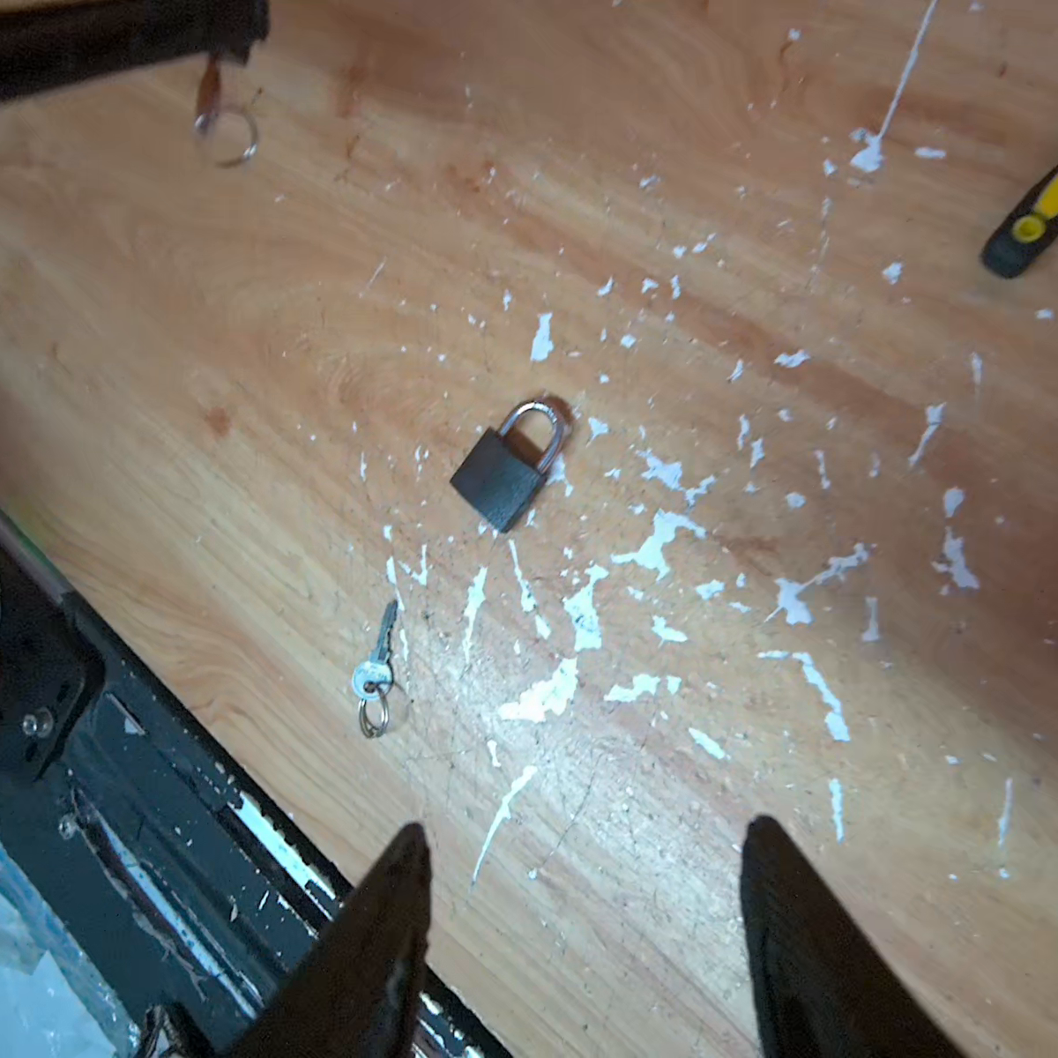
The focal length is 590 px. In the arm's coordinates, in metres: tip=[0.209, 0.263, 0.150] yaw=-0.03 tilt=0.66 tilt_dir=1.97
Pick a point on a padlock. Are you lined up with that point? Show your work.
Padlock: pixel (495, 479)
Spot straight below the gripper: (693, 700)
Error right in the picture ≈ -0.076 m
Error up in the picture ≈ 0.081 m
Picture right, in the arm's axes = (cos(yaw), sin(yaw)) = (cos(-0.03), sin(-0.03)) = (1.000, -0.030)
Picture up, in the arm's axes = (-sin(yaw), cos(yaw)) = (0.030, 1.000)
Move = error right * picture right + error up * picture up = -0.076 * (1.000, -0.030) + 0.081 * (0.030, 1.000) = (-0.074, 0.083) m
Goal = tip + move = (0.209, 0.263) + (-0.074, 0.083) = (0.135, 0.346) m
Length of the move = sqrt((-0.074)^2 + 0.083^2) = 0.111 m
Lined up (within 0.02 m)? 0.111 >= 0.02, so no
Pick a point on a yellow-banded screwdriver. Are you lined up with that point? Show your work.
Yellow-banded screwdriver: pixel (1047, 207)
Spot straight below the gripper: (693, 700)
Error right in the picture ≈ 0.120 m
Error up in the picture ≈ 0.154 m
Picture right, in the arm's axes = (cos(yaw), sin(yaw)) = (cos(-0.03), sin(-0.03)) = (1.000, -0.030)
Picture up, in the arm's axes = (-sin(yaw), cos(yaw)) = (0.030, 1.000)
Move = error right * picture right + error up * picture up = 0.120 * (1.000, -0.030) + 0.154 * (0.030, 1.000) = (0.125, 0.150) m
Goal = tip + move = (0.209, 0.263) + (0.125, 0.150) = (0.334, 0.413) m
Length of the move = sqrt(0.125^2 + 0.150^2) = 0.195 m
Lined up (within 0.02 m)? 0.195 >= 0.02, so no
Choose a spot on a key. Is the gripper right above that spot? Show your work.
Key: pixel (372, 677)
Spot straight below the gripper: (693, 700)
Error right in the picture ≈ -0.140 m
Error up in the picture ≈ 0.004 m
Picture right, in the arm's axes = (cos(yaw), sin(yaw)) = (cos(-0.03), sin(-0.03)) = (1.000, -0.030)
Picture up, in the arm's axes = (-sin(yaw), cos(yaw)) = (0.030, 1.000)
Move = error right * picture right + error up * picture up = -0.140 * (1.000, -0.030) + 0.004 * (0.030, 1.000) = (-0.140, 0.008) m
Goal = tip + move = (0.209, 0.263) + (-0.140, 0.008) = (0.069, 0.271) m
Length of the move = sqrt((-0.140)^2 + 0.008^2) = 0.140 m
Lined up (within 0.02 m)? 0.140 >= 0.02, so no
